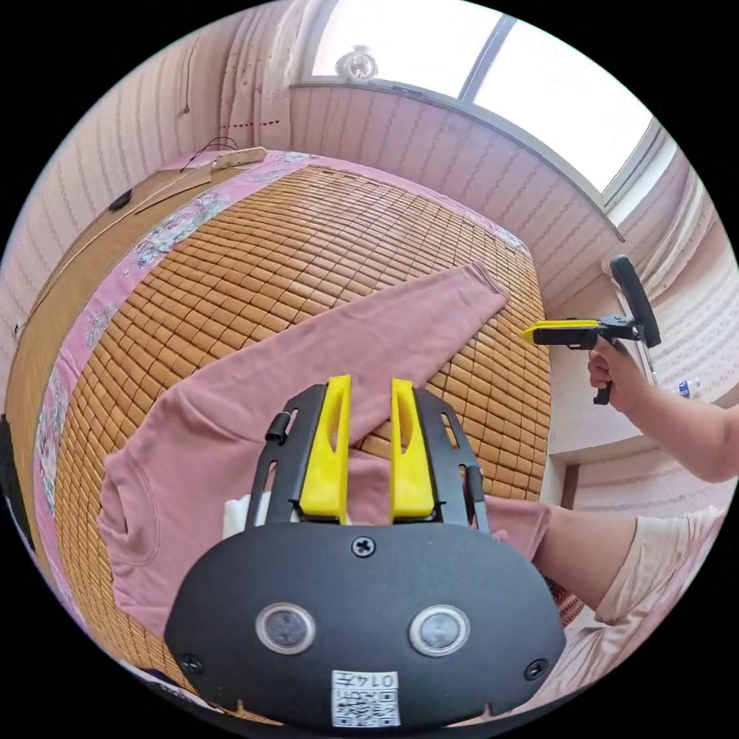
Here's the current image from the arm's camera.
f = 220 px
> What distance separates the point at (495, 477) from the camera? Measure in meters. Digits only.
0.249
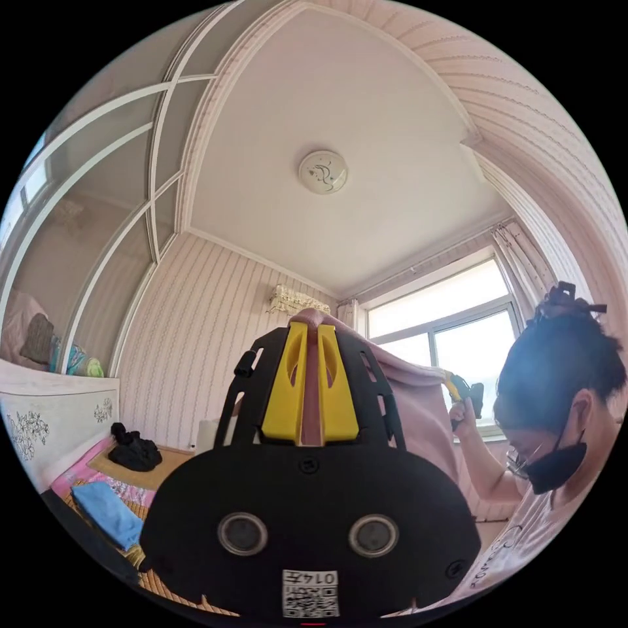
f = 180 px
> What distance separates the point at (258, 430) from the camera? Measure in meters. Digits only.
0.061
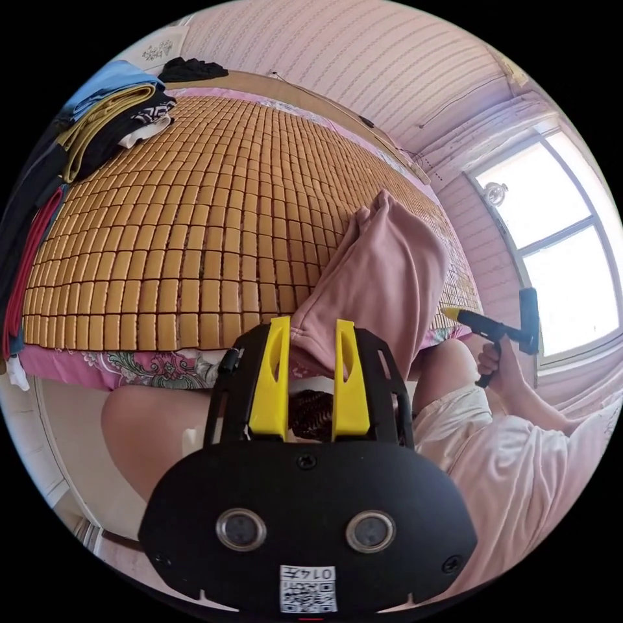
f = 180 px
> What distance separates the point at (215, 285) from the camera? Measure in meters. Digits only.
0.196
